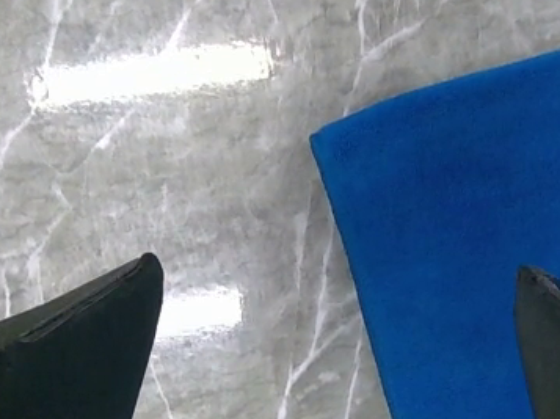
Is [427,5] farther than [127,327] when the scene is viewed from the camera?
Yes

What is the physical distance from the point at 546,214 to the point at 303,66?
125 mm

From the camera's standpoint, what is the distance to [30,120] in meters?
0.27

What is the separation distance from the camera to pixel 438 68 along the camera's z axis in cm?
25.8

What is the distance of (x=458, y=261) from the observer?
26.7 cm

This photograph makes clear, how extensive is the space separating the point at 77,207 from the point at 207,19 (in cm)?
9.6

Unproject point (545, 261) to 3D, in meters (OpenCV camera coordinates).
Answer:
(0.120, 0.024, 0.265)

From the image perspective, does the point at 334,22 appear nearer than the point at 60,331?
No

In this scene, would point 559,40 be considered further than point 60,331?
Yes

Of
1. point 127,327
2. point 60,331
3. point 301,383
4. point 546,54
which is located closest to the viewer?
point 60,331

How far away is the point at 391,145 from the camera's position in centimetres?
25.8

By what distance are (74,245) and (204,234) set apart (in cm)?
5.5

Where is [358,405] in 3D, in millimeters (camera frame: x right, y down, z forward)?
(37, 92, 286)

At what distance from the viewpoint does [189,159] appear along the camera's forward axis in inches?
10.51

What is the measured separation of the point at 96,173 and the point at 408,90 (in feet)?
0.45

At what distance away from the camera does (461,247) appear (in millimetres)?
266

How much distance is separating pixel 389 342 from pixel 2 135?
0.612 feet

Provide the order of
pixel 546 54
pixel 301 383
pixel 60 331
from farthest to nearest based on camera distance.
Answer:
pixel 301 383
pixel 546 54
pixel 60 331

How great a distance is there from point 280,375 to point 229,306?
40mm

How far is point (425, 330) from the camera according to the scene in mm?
273

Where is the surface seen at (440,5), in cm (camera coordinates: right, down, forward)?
(6.8, -8.7, 25.3)

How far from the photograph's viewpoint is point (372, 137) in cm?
25.7

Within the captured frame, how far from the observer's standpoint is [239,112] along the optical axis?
0.26 m
